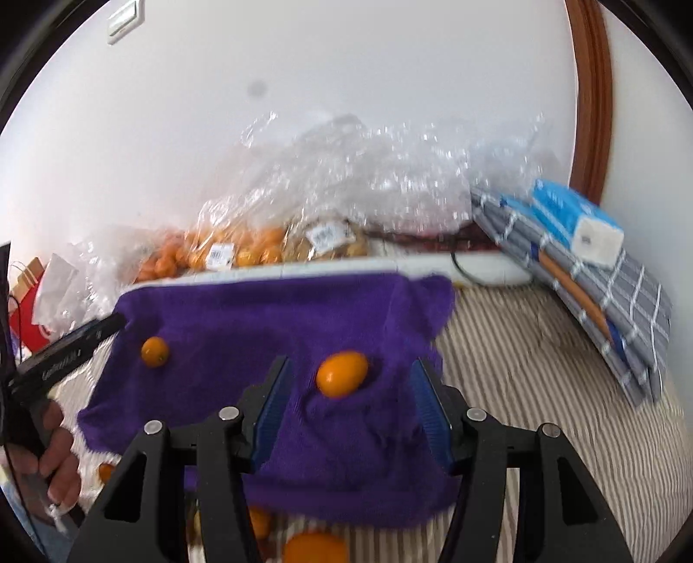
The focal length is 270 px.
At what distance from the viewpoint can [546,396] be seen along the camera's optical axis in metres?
0.17

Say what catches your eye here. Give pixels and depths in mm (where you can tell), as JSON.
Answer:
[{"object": "folded grey checked cloth", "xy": [584, 281]}, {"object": "towel", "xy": [260, 312], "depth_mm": 279}, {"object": "striped bedding", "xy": [541, 389], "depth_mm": 180}, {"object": "oval fruit", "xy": [342, 374], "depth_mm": 189}]

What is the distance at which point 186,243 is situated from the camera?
38.3 cm

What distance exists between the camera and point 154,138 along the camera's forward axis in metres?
0.30

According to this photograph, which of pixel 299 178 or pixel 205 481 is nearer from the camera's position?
pixel 205 481

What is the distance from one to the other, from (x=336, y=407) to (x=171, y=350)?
0.21 meters

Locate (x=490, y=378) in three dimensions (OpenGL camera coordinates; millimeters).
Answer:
(120, -72, -200)

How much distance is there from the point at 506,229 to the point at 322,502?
0.29 metres

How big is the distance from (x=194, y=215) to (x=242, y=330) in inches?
10.83

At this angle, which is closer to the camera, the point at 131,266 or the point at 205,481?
the point at 205,481

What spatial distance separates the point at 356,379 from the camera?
0.624 ft

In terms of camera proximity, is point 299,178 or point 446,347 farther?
point 299,178

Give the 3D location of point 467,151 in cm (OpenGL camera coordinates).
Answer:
(15.8, 19.3, -30.0)

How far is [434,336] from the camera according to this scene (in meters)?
0.24

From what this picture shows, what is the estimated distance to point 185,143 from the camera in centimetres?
31.9

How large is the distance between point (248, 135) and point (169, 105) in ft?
0.53

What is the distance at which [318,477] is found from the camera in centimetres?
15.1

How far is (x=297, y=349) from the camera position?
0.781 feet
